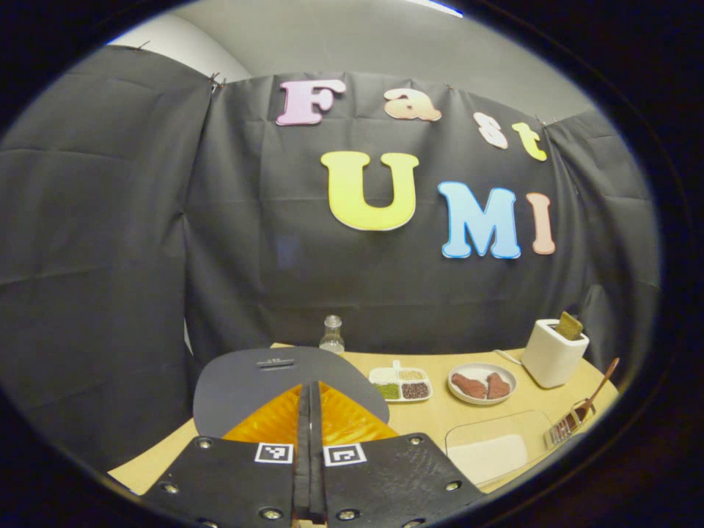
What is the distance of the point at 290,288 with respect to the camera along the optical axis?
0.793m

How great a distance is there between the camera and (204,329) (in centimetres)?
80.4

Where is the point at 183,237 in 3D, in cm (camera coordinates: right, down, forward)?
(-64.9, -12.0, 73.6)

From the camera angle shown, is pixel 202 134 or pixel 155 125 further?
pixel 202 134

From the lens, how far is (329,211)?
30.67 inches

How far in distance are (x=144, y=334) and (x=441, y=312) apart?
107.2 centimetres

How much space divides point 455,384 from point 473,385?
0.052 meters

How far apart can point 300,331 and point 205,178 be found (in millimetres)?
780

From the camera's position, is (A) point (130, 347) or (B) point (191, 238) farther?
(B) point (191, 238)

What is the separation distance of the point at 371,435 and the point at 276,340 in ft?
2.694

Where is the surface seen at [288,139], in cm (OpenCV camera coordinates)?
(-22.8, -56.0, 77.8)

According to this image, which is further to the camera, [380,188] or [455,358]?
[380,188]

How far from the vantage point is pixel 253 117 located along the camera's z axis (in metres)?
0.767

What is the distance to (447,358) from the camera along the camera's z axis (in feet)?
2.164

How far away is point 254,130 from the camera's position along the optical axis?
0.768m

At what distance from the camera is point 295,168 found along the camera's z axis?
2.551ft

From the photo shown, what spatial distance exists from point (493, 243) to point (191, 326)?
1.295 metres

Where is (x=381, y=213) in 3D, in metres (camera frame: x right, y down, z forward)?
(0.106, -0.195, 0.786)

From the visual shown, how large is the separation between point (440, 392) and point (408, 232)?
584 mm

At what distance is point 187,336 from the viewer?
0.769 meters

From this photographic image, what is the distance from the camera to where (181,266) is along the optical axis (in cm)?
72.3
